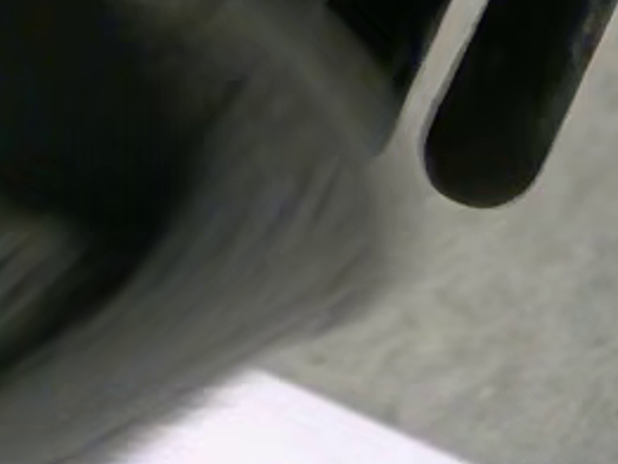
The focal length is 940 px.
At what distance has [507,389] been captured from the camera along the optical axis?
1.843 feet

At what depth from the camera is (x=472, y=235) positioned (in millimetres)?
540

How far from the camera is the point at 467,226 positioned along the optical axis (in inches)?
21.24

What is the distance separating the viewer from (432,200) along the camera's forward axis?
1.759ft

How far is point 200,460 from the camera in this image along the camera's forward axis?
386 millimetres

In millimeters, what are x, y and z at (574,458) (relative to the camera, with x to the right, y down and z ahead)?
(153, 131, 573)

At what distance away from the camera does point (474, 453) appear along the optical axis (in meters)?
0.569

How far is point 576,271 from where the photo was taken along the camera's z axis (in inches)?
21.56

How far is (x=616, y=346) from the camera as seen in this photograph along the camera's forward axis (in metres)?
0.559

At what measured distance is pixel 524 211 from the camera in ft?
1.767
